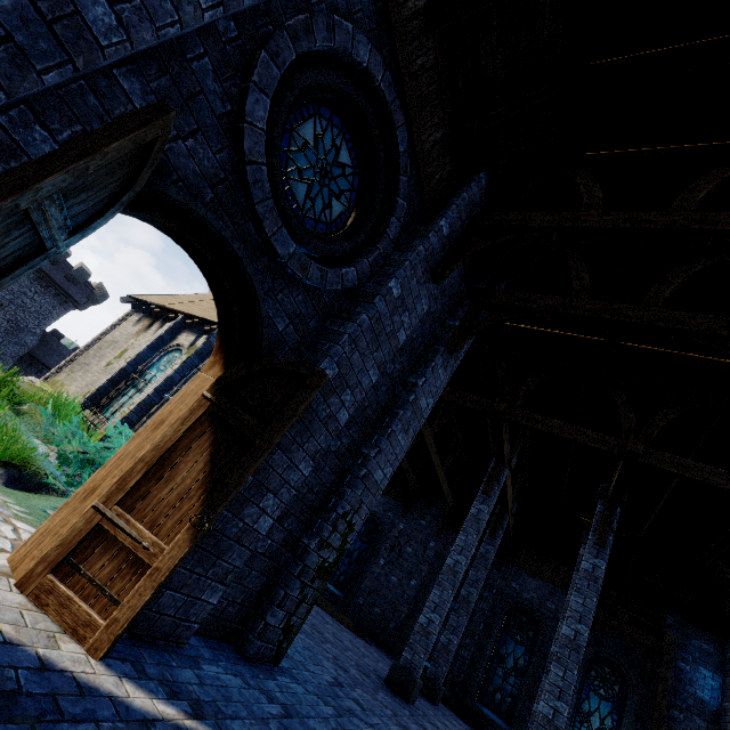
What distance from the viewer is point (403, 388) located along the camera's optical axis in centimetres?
623

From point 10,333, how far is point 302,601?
4481cm

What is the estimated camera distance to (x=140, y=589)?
2.66m

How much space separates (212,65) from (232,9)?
0.43 m

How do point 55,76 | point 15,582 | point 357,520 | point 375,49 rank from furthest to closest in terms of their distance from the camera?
1. point 357,520
2. point 375,49
3. point 15,582
4. point 55,76

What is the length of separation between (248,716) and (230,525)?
5.13 feet

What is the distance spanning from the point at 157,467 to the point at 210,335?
12.3 m

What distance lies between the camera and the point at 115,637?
2.52m

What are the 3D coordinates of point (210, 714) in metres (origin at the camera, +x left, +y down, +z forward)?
(1.19, 2.69, 2.81)

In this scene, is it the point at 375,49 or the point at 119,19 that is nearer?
the point at 119,19

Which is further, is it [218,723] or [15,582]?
[218,723]

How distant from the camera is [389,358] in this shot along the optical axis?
5.14 m

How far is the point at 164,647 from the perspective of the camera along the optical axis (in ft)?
10.7

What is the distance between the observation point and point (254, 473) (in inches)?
143

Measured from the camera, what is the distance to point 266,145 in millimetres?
3371

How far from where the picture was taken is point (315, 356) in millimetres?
4234

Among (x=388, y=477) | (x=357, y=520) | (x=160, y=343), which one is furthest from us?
(x=160, y=343)

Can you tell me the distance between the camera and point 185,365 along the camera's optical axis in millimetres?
13859

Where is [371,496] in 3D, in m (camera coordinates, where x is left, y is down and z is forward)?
(-0.10, 2.06, 5.70)

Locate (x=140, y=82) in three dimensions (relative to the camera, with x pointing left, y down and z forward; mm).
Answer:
(1526, -1922, 2484)

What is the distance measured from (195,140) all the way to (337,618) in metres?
16.2

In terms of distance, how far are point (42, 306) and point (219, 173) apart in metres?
45.4
